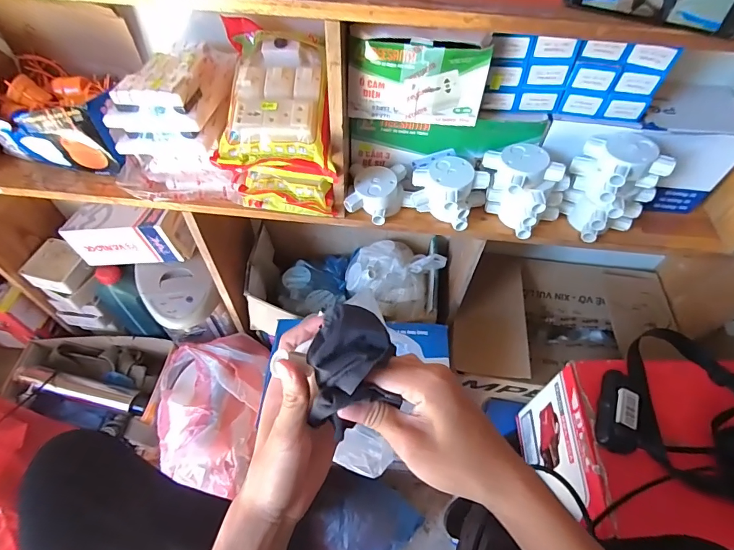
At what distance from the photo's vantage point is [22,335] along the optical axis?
1.018 m

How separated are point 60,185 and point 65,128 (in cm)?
12.5

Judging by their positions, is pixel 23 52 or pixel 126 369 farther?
pixel 126 369

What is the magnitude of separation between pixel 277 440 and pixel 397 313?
1.913 ft

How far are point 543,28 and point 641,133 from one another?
0.251 metres

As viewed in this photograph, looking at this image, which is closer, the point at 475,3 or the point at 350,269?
the point at 475,3

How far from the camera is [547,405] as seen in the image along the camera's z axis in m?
0.674

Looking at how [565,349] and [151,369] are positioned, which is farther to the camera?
[151,369]

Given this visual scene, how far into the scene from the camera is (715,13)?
37.4cm

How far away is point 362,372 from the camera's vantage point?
10.77 inches

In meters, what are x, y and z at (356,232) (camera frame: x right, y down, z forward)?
(-0.025, -0.101, 0.975)

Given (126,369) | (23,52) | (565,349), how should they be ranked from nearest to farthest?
(23,52) → (565,349) → (126,369)

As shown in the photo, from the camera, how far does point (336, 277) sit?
3.145 ft

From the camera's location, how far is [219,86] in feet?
1.892

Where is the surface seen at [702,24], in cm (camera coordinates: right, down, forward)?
(31.4, -23.4, 38.1)

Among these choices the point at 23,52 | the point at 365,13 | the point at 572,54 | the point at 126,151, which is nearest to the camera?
the point at 365,13

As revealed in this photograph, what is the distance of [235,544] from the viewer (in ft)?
0.985

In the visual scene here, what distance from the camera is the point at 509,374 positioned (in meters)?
0.776

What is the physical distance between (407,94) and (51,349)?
3.613 feet

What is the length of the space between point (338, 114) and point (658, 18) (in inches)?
13.27

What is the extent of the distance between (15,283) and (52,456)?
57.2 centimetres

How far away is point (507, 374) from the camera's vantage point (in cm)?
77.6

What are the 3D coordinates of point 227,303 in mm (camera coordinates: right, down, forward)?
(-306, 63, 891)
